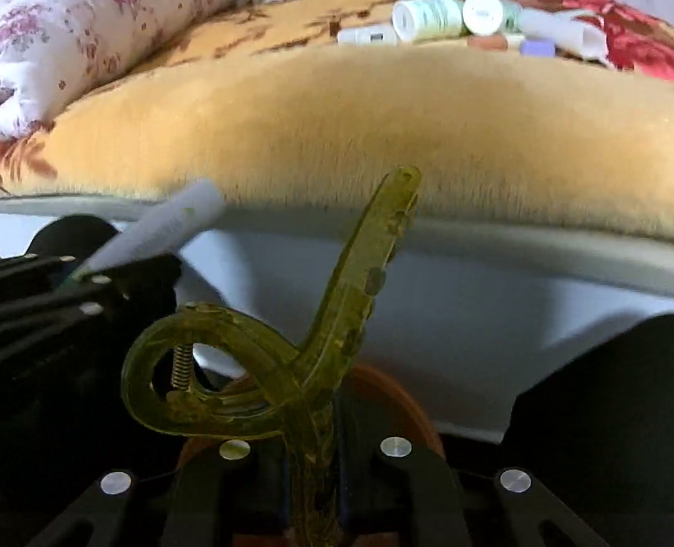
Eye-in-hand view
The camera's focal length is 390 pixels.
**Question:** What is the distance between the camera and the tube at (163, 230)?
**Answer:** About 0.169m.

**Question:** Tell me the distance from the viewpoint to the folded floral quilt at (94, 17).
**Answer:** 0.324m or so.

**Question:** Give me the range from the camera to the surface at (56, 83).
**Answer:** 0.304m, roughly.

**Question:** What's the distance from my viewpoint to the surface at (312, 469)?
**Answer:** Somewhere near 0.090m.

